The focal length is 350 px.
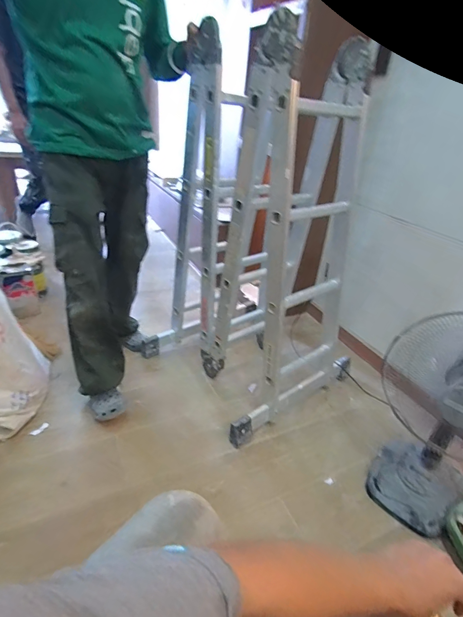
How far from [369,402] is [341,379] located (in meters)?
0.172

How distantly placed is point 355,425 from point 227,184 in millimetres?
964

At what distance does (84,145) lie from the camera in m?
1.034

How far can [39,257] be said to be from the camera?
6.186ft

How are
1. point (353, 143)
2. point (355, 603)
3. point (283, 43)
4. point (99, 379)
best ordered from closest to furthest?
1. point (355, 603)
2. point (283, 43)
3. point (353, 143)
4. point (99, 379)

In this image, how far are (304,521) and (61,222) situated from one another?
1.132 m

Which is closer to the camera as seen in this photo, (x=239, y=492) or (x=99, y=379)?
(x=239, y=492)

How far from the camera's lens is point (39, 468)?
1.041m

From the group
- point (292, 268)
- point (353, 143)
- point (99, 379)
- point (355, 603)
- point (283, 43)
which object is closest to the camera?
point (355, 603)

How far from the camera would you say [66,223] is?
1.092m

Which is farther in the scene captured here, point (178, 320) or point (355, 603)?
point (178, 320)

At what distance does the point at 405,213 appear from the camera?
145.2 centimetres

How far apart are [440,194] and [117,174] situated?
1.188m

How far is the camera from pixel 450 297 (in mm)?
1322

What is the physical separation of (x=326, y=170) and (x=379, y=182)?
1.514 ft

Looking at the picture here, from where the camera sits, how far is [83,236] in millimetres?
1093

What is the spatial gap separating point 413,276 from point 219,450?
3.484 ft

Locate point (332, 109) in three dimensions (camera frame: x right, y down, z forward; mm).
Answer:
(302, -592, 1052)

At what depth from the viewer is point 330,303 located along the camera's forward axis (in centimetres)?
130.4

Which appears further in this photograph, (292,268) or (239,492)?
(292,268)

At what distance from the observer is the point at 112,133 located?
3.727 ft

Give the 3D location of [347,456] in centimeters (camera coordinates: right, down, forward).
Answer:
(38.9, 49.8, 115.1)

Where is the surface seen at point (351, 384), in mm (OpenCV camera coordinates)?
(512, 328, 1471)
